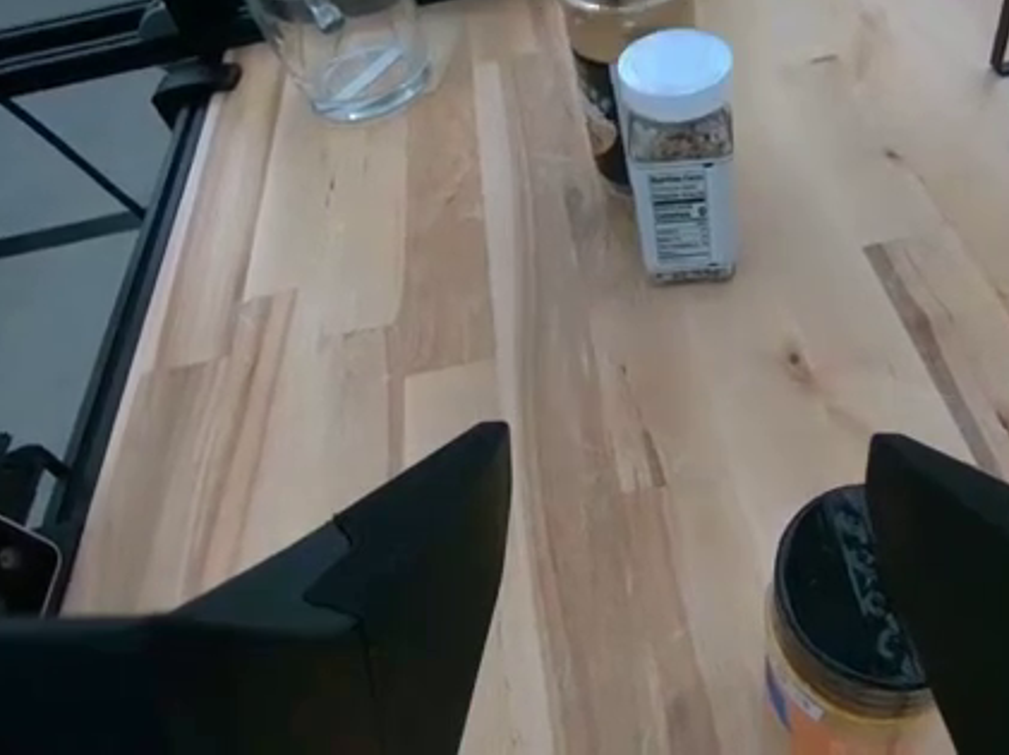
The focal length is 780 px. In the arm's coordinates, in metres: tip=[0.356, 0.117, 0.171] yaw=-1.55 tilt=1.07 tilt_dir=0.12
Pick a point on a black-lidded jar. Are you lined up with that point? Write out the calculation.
Black-lidded jar: at (847, 609)
Spot straight below the gripper: (757, 752)
Gap right in the image: about 0.024 m
Gap up in the image: about 0.004 m
Image right, in the arm's axes = (cos(yaw), sin(yaw)) = (cos(-1.55), sin(-1.55)) = (0.021, -1.000)
Image up, in the arm's axes = (-sin(yaw), cos(yaw)) = (1.000, 0.021)
Move = gap right * image right + gap up * image up = 0.024 * (0.021, -1.000) + 0.004 * (1.000, 0.021) = (0.005, -0.024) m
Goal = tip + move = (0.356, 0.117) + (0.005, -0.024) = (0.361, 0.093) m
Length of the move = sqrt(0.005^2 + (-0.024)^2) = 0.025 m
Lined up (within 0.02 m)? 0.025 >= 0.02, so no
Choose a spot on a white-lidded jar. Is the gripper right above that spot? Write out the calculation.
White-lidded jar: at (677, 152)
Spot straight below the gripper: (757, 752)
Gap right in the image: about -0.007 m
Gap up in the image: about 0.196 m
Image right, in the arm's axes = (cos(yaw), sin(yaw)) = (cos(-1.55), sin(-1.55)) = (0.021, -1.000)
Image up, in the arm's axes = (-sin(yaw), cos(yaw)) = (1.000, 0.021)
Move = gap right * image right + gap up * image up = -0.007 * (0.021, -1.000) + 0.196 * (1.000, 0.021) = (0.196, 0.011) m
Goal = tip + move = (0.356, 0.117) + (0.196, 0.011) = (0.552, 0.128) m
Length of the move = sqrt(0.196^2 + 0.011^2) = 0.196 m
Lined up (within 0.02 m)? 0.196 >= 0.02, so no
